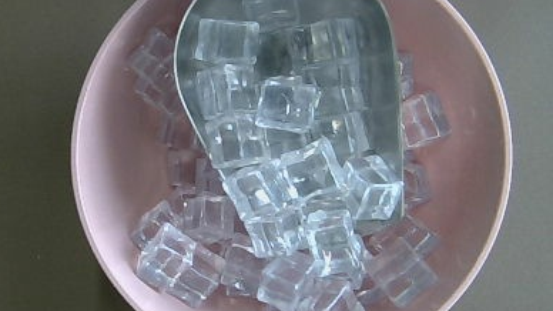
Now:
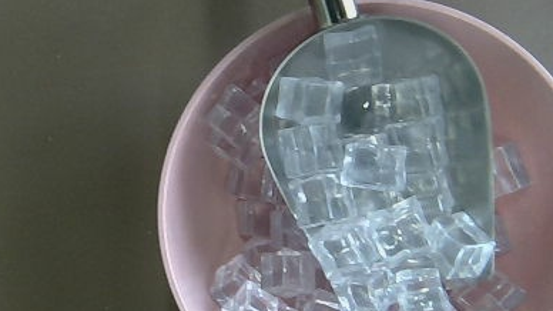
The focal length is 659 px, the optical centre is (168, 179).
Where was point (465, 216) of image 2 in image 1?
[378, 159]
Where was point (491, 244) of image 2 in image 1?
[399, 185]
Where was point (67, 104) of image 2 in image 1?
[4, 54]
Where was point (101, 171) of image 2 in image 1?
[37, 121]
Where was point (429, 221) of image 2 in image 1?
[341, 163]
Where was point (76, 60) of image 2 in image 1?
[14, 10]
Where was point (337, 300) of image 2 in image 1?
[251, 242]
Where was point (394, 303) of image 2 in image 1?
[307, 245]
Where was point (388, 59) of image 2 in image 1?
[304, 1]
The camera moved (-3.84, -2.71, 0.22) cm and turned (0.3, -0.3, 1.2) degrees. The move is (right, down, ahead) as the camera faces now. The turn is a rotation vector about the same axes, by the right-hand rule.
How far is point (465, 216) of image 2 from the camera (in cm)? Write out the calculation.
Match in image 1: (378, 159)
Lens distortion: small
Without the rotation = (378, 159) rotated by (-0.3, 0.3, -1.2) degrees = (381, 158)
Parallax in x = 381 - 465 = -84 px
Pixels from centre = 381 - 168 = 213 px
Depth = (focal length * move right - pixels from centre * move ahead) / parallax = (659 * (-3.84) - 213 * 0.22) / (-84) = (-2530.56 - 46.86) / (-84) = -2577.42 / (-84) = 30.7 cm
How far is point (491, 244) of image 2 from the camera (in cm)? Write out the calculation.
Match in image 1: (399, 185)
Lens distortion: small
Without the rotation = (399, 185) rotated by (-0.3, 0.3, -1.2) degrees = (403, 184)
Parallax in x = 403 - 491 = -88 px
Pixels from centre = 403 - 168 = 235 px
Depth = (focal length * move right - pixels from centre * move ahead) / parallax = (659 * (-3.84) - 235 * 0.22) / (-88) = (-2530.56 - 51.7) / (-88) = -2582.26 / (-88) = 29.3 cm
